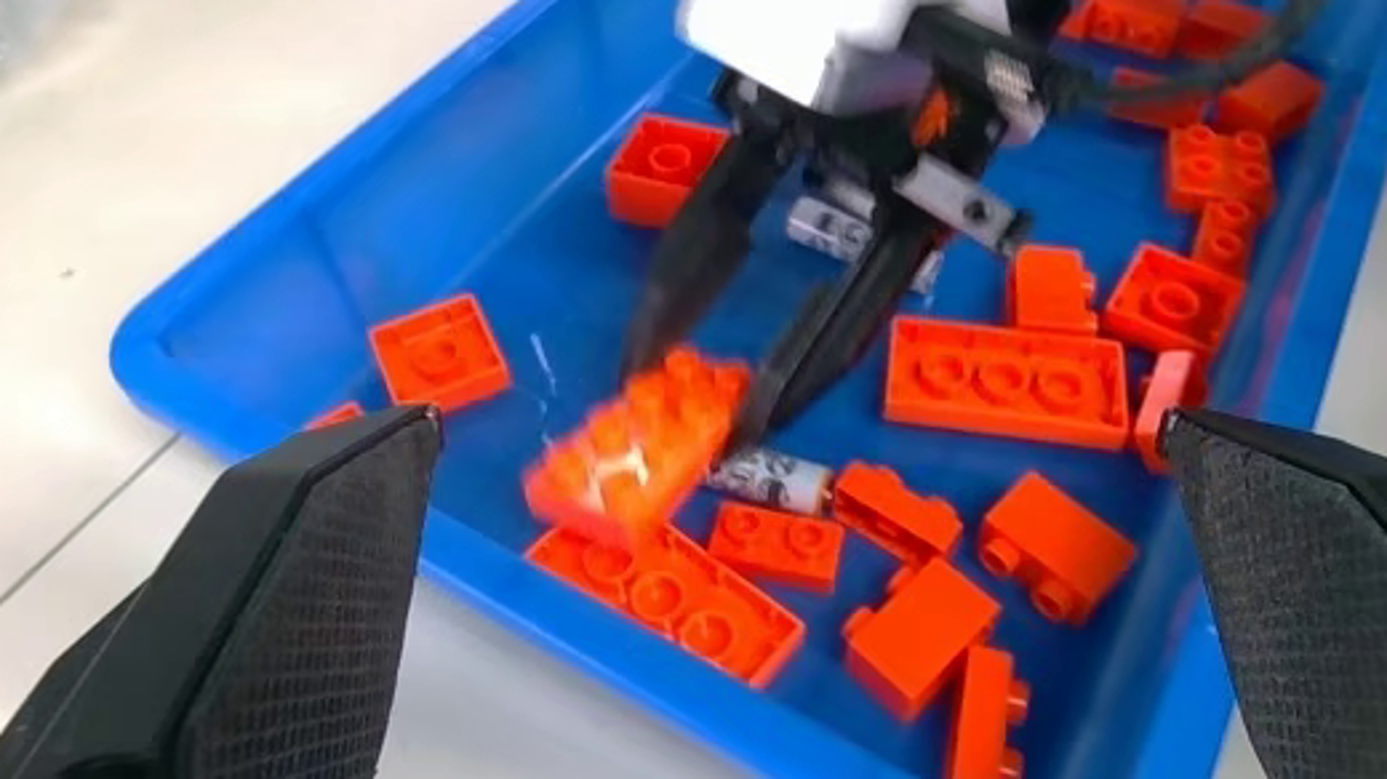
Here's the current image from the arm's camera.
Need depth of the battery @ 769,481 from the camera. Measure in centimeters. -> about 25.0 cm
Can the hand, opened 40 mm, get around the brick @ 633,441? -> yes
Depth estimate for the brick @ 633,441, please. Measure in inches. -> about 9.3 in
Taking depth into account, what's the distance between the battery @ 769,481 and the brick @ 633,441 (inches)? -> about 1.4 in
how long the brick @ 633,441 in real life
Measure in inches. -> about 2.1 in
